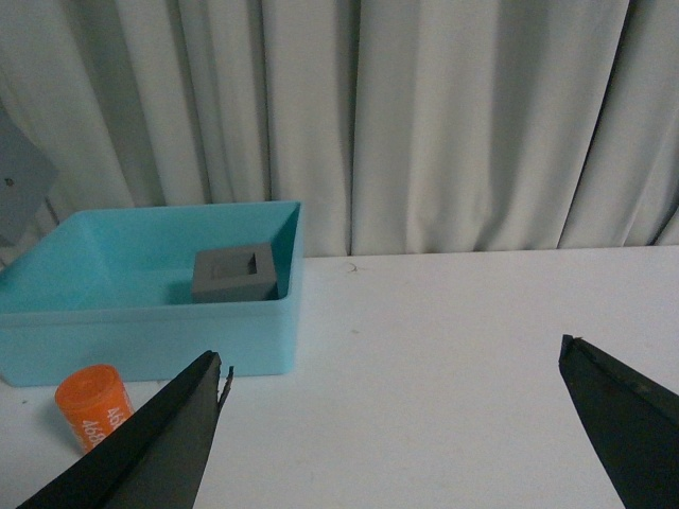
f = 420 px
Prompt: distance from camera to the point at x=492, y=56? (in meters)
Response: 0.505 meters

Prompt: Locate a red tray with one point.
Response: not visible

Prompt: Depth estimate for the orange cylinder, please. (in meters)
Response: 0.322 meters

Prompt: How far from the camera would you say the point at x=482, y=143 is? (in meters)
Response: 0.564 meters

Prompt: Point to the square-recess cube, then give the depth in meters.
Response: x=236, y=271, 0.495 meters

